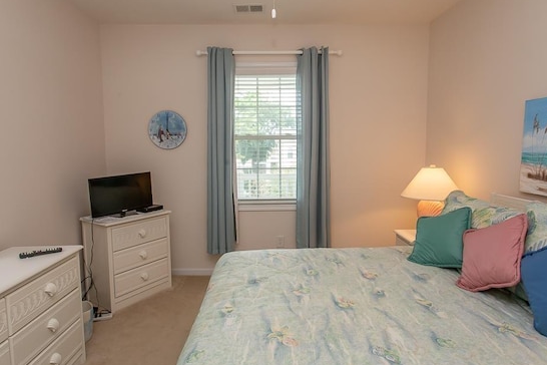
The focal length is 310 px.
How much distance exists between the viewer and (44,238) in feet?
7.97

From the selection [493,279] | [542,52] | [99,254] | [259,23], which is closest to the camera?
[493,279]

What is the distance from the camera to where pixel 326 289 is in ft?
5.48

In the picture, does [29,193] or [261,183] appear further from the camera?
[261,183]

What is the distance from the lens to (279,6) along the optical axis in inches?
114

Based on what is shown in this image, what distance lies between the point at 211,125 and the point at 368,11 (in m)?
1.91

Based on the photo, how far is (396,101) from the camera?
3430 mm

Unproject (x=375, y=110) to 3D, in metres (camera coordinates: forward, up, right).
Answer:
(3.43, 0.79, 1.12)

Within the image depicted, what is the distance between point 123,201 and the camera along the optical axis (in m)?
2.92

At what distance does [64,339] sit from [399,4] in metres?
3.68

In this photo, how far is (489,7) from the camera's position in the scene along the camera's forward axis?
7.98ft

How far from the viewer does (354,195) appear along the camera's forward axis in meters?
3.51

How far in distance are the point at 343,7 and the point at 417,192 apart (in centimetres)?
184

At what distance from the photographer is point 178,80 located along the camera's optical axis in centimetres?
334

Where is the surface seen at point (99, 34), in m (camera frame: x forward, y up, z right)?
(3.26, 1.55, -1.82)

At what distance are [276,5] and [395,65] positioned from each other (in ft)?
4.74

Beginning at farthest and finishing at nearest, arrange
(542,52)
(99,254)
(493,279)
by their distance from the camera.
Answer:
(99,254) > (542,52) > (493,279)

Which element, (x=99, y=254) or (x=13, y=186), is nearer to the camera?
(x=13, y=186)

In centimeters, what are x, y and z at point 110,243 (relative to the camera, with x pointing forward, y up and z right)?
(268, -51, -139)

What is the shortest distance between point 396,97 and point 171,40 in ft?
8.19

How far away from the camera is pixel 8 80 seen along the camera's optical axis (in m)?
2.07

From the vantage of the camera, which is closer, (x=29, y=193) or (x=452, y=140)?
(x=29, y=193)

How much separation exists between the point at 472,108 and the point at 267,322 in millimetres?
2498
